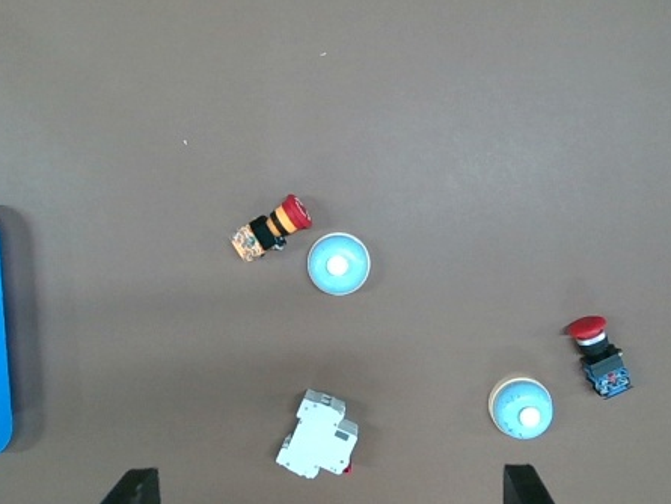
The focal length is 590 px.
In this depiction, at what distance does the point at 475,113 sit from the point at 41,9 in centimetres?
45.2

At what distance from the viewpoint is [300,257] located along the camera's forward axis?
609mm

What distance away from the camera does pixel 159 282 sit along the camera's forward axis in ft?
2.036

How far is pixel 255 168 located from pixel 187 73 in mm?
117

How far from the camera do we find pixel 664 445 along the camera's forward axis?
59.3 centimetres

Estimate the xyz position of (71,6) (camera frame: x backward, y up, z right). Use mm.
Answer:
(-607, 248, -266)

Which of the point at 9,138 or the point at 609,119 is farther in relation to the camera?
the point at 9,138

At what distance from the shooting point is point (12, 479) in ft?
2.121

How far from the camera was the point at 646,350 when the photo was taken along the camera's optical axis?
0.588 meters

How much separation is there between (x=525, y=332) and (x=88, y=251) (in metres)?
0.464

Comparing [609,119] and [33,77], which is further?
[33,77]

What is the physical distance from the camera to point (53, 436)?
64.0 centimetres

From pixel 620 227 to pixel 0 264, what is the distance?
2.068ft

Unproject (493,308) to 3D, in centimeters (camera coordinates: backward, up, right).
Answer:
(-59.7, -5.9, 16.5)

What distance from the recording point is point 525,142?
1.912 ft

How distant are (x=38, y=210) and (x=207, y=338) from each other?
22.0 cm

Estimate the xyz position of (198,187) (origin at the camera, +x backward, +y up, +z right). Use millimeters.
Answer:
(-611, 66, -140)

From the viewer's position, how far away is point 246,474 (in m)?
0.628

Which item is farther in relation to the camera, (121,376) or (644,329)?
(121,376)

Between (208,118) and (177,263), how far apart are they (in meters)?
0.153

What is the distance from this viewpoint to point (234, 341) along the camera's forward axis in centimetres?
61.9
